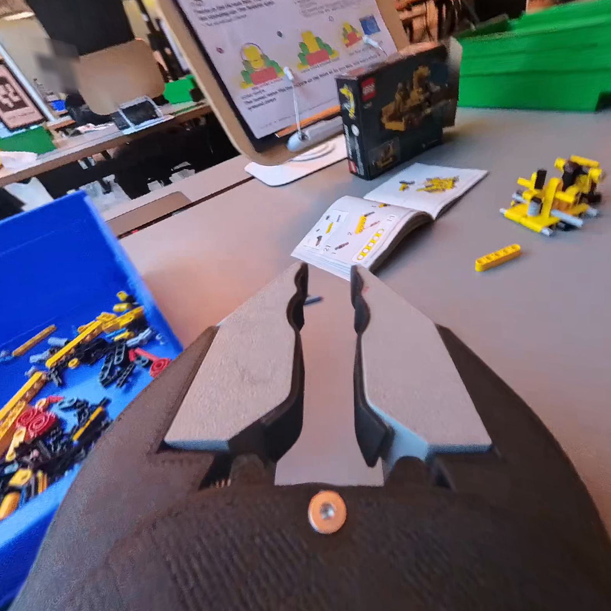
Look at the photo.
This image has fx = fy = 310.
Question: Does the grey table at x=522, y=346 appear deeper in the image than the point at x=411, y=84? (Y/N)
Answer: N

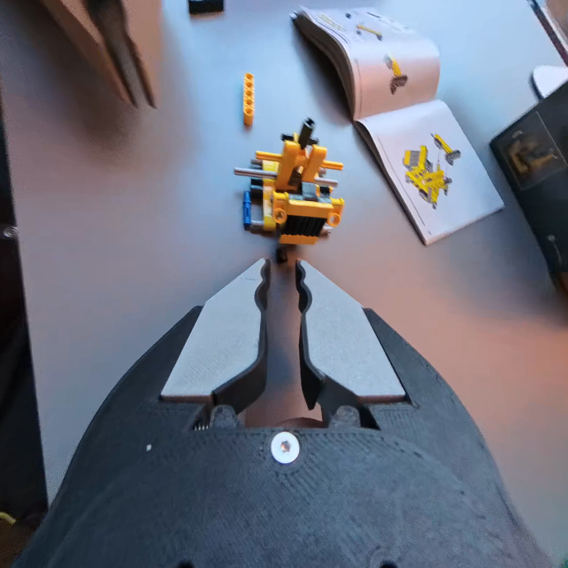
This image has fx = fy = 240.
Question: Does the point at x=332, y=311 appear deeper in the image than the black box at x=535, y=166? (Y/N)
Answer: N

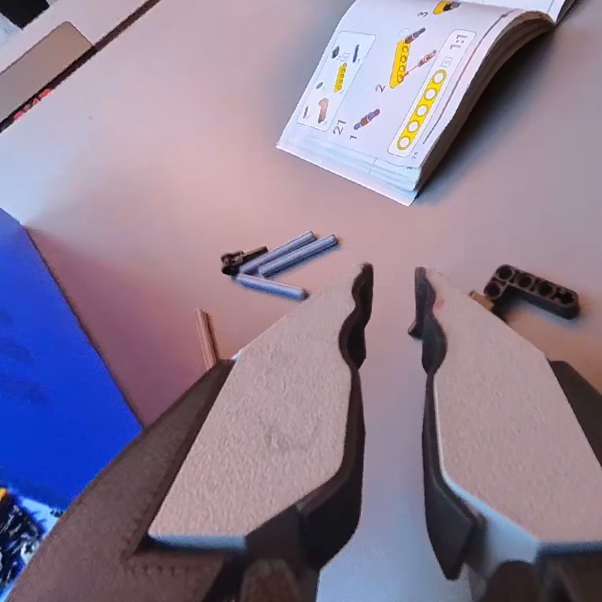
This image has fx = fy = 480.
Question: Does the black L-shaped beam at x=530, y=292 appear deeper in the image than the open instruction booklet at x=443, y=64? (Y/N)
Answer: N

